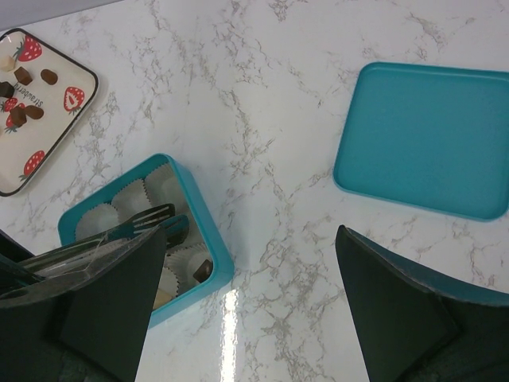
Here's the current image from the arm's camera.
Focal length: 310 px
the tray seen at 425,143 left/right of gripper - Right.
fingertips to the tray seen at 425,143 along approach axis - 204 mm.
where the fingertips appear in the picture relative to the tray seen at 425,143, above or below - Below.
